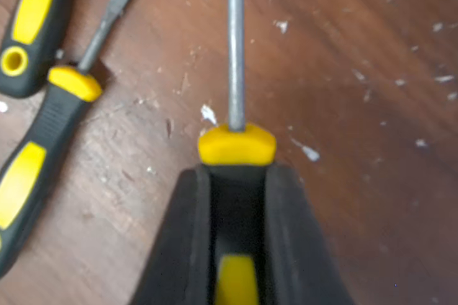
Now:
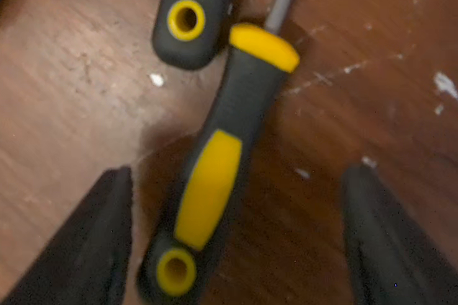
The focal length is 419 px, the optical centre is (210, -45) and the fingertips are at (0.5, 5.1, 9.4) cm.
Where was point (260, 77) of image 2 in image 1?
[66, 104]
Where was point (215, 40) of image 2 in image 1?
[35, 76]
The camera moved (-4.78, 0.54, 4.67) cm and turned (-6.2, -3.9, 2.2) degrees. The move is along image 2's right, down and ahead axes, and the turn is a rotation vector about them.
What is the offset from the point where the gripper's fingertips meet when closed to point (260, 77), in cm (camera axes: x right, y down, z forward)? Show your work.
Same point in image 1: (66, 104)
Lens distortion: small
With the camera's turn undone = (66, 104) rotated by (6.2, 3.9, -2.2) degrees = (106, 57)
Parallax in x = 106 - 260 = -154 px
Pixels from centre = 106 - 210 = -104 px
Depth = (focal length * move right - pixels from centre * move ahead) / parallax = (419 * (-4.78) - (-104) * 4.67) / (-154) = (-2002.82 - (-485.68)) / (-154) = -1517.14 / (-154) = 9.9 cm
Right of the camera: about 1.2 cm
Down from the camera: about 2.7 cm
From the fingertips = (right, down, depth) - fingertips = (1.2, 2.7, 9.9) - (0.5, 5.1, 9.4) = (0.7, -2.4, 0.5) cm
Is that point where the fingertips would close? no
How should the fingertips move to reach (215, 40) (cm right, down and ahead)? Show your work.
Same point in image 1: (35, 76)
Lens distortion: small
With the camera's turn undone = (35, 76) rotated by (6.2, 3.9, -2.2) degrees = (75, 32)
Parallax in x = 75 - 215 = -140 px
Pixels from centre = 75 - 210 = -135 px
Depth = (focal length * move right - pixels from centre * move ahead) / parallax = (419 * (-4.78) - (-135) * 4.67) / (-140) = (-2002.82 - (-630.45)) / (-140) = -1372.37 / (-140) = 9.8 cm
Right of the camera = (x - centre x) * depth / focal length = (215 - 210) * 9.8 / 419 = 0.1 cm
Down from the camera = (y - centre y) * depth / focal length = (40 - (-45)) * 9.8 / 419 = 2.0 cm
From the fingertips = (right, down, depth) - fingertips = (0.1, 2.0, 9.8) - (0.5, 5.1, 9.4) = (-0.4, -3.1, 0.4) cm
Is that point where the fingertips would close? no
